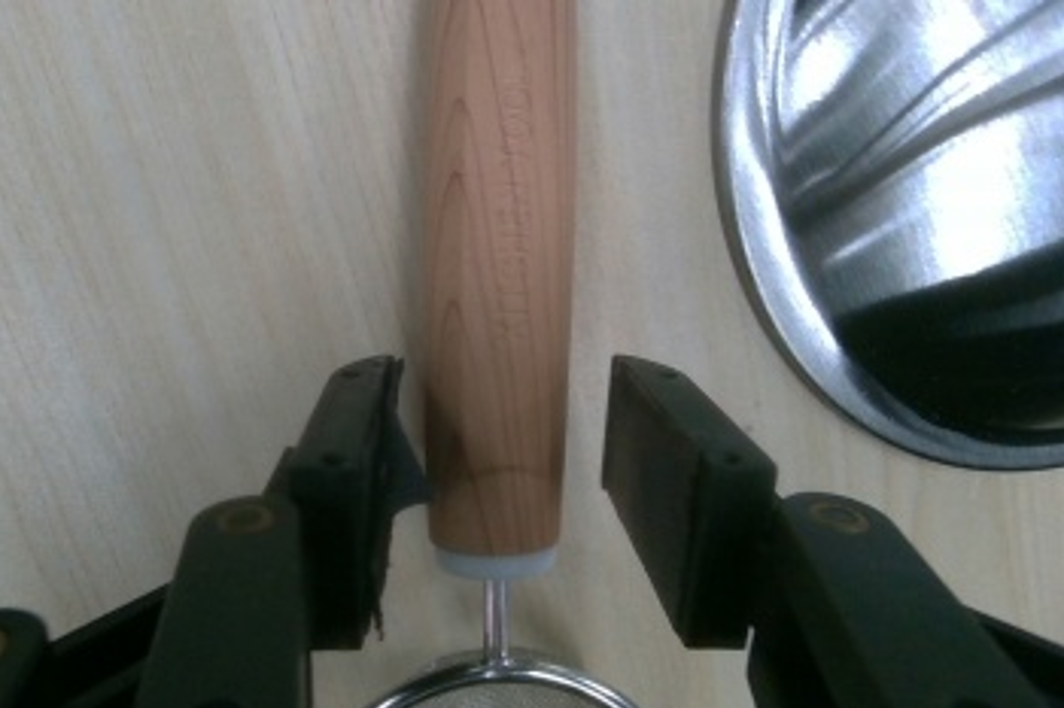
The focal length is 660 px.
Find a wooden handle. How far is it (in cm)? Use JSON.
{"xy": [500, 183], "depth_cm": 10.1}
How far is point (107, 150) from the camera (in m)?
0.11
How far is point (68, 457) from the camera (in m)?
0.12
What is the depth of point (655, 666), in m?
0.15
